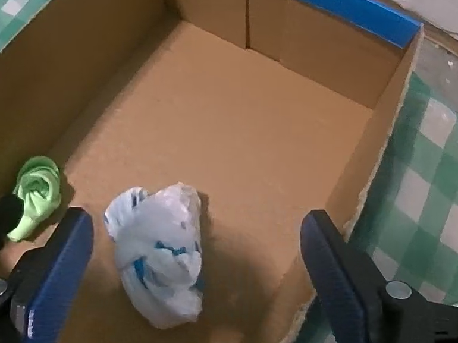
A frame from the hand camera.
If you stretched a string from the green cloth near (37, 182) straight to the knotted white-and-blue plastic bag near (156, 232), how long would it be? (in m) Use a full sentence. -> The actual distance between the green cloth near (37, 182) and the knotted white-and-blue plastic bag near (156, 232) is close to 0.104 m.
From this photo, how wide is the knotted white-and-blue plastic bag near (156, 232)? (in m) Use a full sentence. -> The real-world width of the knotted white-and-blue plastic bag near (156, 232) is close to 0.056 m.
Please tell me the depth of the green cloth near (37, 182) as seen from the camera. (in m) Use a full sentence. -> The estimated depth of the green cloth near (37, 182) from the camera is 0.260 m.
